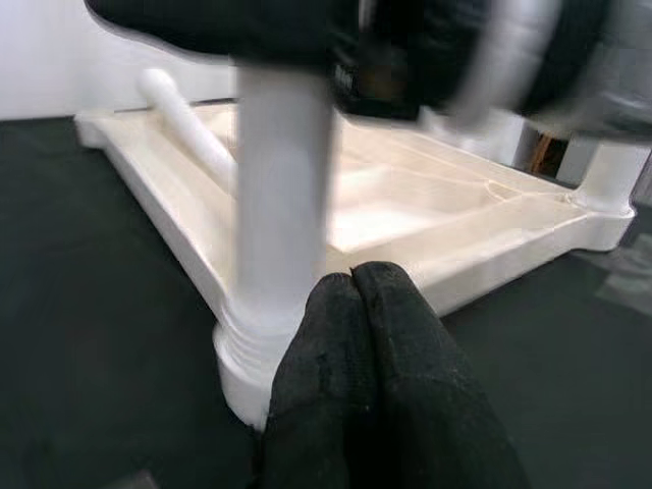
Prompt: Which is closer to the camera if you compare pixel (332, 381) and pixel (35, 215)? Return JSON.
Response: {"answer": "pixel (332, 381)"}

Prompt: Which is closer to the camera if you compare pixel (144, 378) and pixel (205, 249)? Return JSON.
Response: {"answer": "pixel (144, 378)"}

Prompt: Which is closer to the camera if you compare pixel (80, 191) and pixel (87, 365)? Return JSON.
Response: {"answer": "pixel (87, 365)"}

